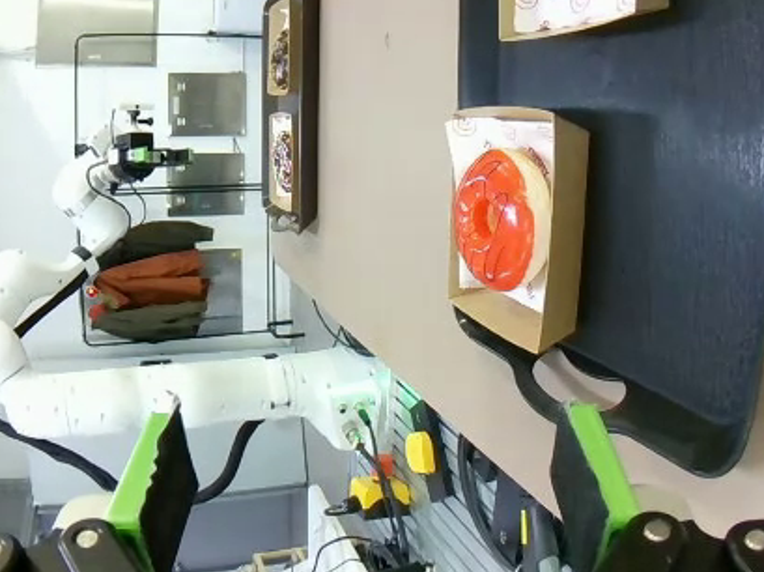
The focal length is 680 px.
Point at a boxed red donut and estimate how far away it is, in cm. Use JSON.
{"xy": [518, 157], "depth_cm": 41.6}
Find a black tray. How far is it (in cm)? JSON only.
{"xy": [677, 88], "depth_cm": 31.9}
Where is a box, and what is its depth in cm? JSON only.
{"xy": [535, 331], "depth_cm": 41.1}
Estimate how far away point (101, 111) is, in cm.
407.1
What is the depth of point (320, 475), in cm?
437.2
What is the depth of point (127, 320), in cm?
401.2
